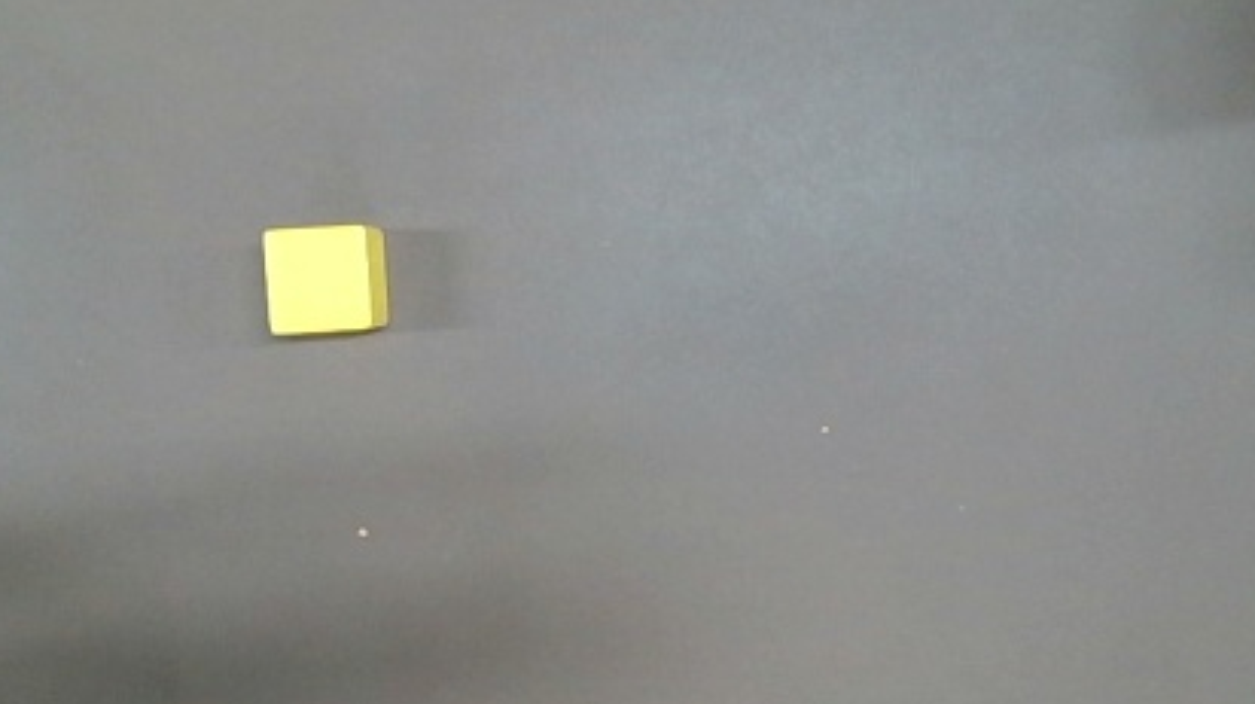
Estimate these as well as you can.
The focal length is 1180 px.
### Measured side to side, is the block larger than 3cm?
yes

